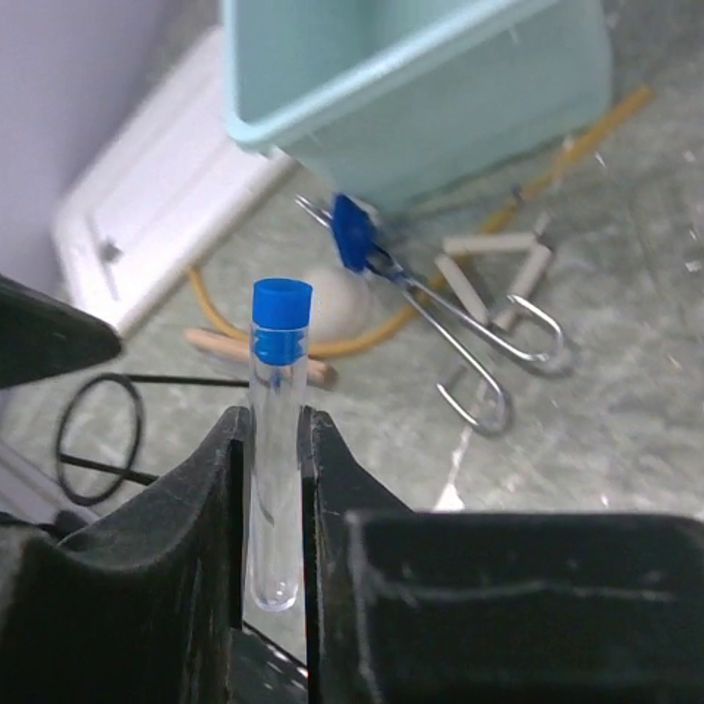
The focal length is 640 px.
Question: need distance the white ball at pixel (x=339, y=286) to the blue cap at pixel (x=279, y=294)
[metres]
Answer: 0.339 metres

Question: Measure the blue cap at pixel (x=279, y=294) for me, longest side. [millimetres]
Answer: 18 millimetres

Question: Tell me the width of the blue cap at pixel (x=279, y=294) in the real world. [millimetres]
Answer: 12 millimetres

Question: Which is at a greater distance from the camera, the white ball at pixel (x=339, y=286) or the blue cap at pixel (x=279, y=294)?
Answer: the white ball

